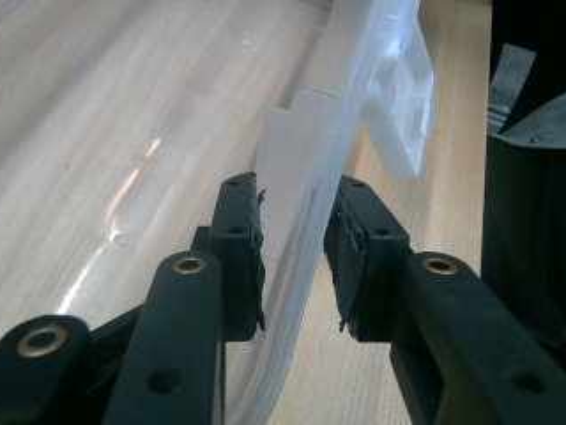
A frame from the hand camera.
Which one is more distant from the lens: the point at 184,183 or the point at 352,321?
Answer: The point at 184,183.
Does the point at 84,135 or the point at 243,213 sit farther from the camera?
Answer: The point at 84,135.
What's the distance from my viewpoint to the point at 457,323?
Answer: 6.1 centimeters.
